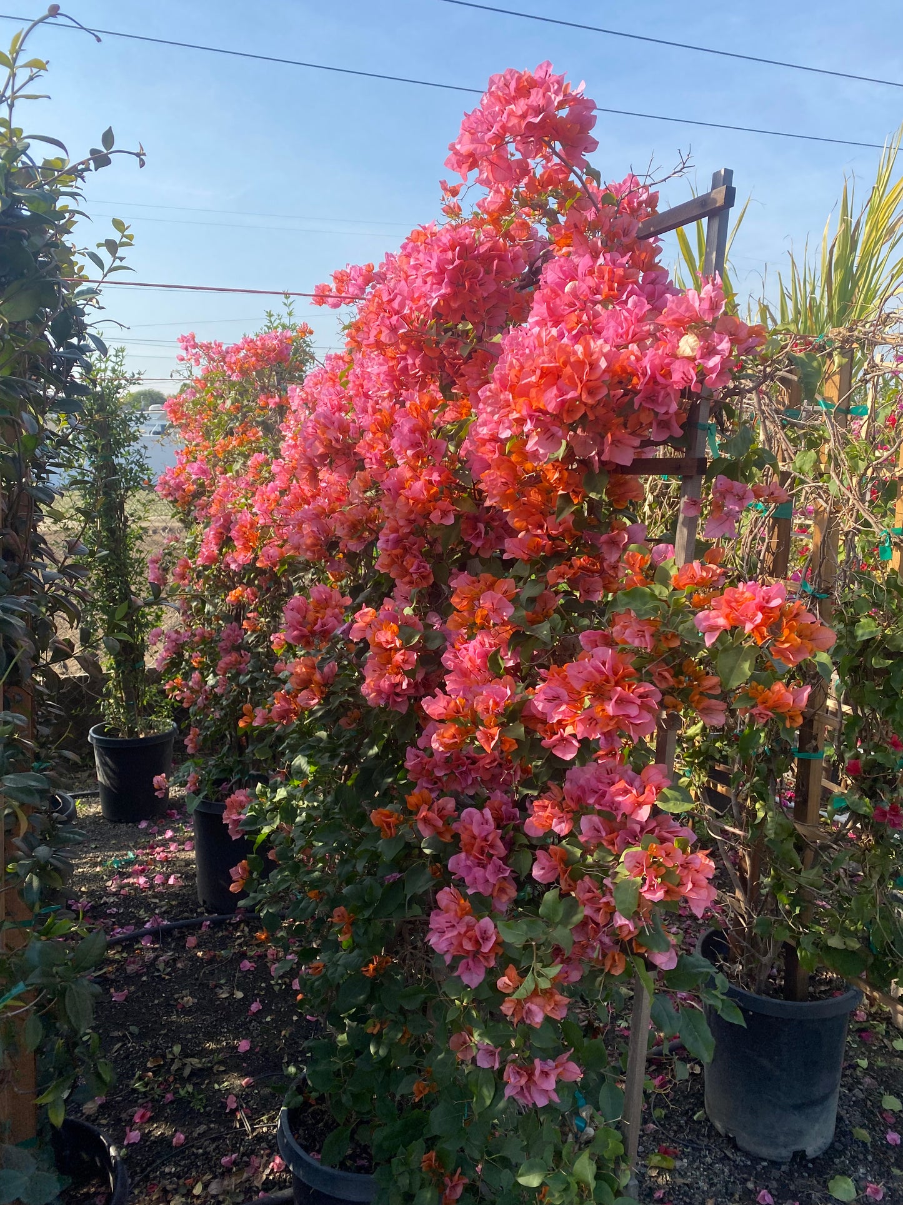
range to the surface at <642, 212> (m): 1.94
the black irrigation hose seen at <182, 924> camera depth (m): 3.14
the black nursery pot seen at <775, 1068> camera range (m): 2.34
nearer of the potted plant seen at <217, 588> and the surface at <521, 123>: surface at <521, 123>
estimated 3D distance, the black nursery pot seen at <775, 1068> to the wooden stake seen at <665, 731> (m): 1.11
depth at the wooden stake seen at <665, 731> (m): 1.72
